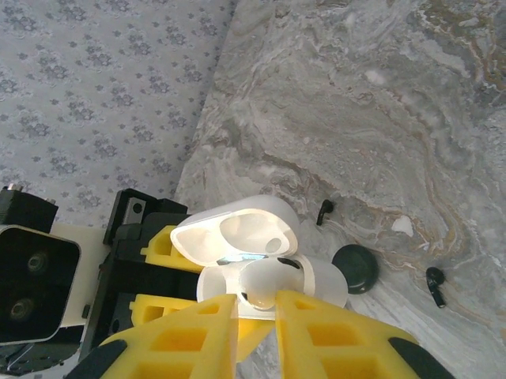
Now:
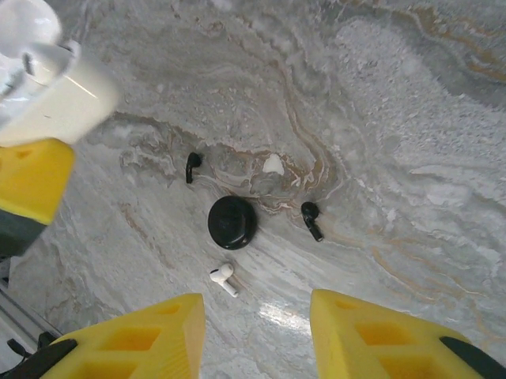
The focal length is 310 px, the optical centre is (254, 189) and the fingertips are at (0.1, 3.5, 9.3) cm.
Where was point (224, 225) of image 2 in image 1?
[347, 270]
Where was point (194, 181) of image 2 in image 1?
[324, 224]
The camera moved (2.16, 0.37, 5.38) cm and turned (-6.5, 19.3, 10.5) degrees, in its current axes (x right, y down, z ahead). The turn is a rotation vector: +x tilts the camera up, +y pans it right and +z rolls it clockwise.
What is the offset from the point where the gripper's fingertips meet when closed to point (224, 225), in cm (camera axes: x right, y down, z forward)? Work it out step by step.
In image 1: (347, 270)
Lens distortion: small
Corrected for the turn = (347, 270) rotated by (6.5, -19.3, -10.5) degrees = (249, 223)
Parallax in x = 249 - 224 = 25 px
Pixels from centre = 249 - 254 = -5 px
Depth = (focal length × move right - pixels from centre × move ahead) / parallax = (310 × 2.16 - (-5) × 5.38) / 25 = (669.6 - (-26.9)) / 25 = 696.5 / 25 = 27.9 cm
Right of the camera = (x - centre x) × depth / focal length = (224 - 254) × 27.9 / 310 = -2.7 cm
Down from the camera = (y - centre y) × depth / focal length = (225 - 189) × 27.9 / 310 = 3.2 cm
From the fingertips = (right, down, depth) - fingertips = (-2.7, 3.2, 27.9) - (0.1, 3.5, 9.3) = (-2.8, -0.3, 18.6) cm
Between the fingers? no
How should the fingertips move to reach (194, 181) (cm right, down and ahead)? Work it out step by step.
In image 1: (324, 224)
Lens distortion: small
Corrected for the turn = (324, 224) rotated by (6.5, -19.3, -10.5) degrees = (221, 185)
Parallax in x = 221 - 194 = 27 px
Pixels from centre = 221 - 254 = -33 px
Depth = (focal length × move right - pixels from centre × move ahead) / parallax = (310 × 2.16 - (-33) × 5.38) / 27 = (669.6 - (-177.54)) / 27 = 847.14 / 27 = 31.4 cm
Right of the camera = (x - centre x) × depth / focal length = (194 - 254) × 31.4 / 310 = -6.1 cm
Down from the camera = (y - centre y) × depth / focal length = (181 - 189) × 31.4 / 310 = -0.8 cm
From the fingertips = (right, down, depth) - fingertips = (-6.1, -0.8, 31.4) - (0.1, 3.5, 9.3) = (-6.2, -4.3, 22.1) cm
Between the fingers? no
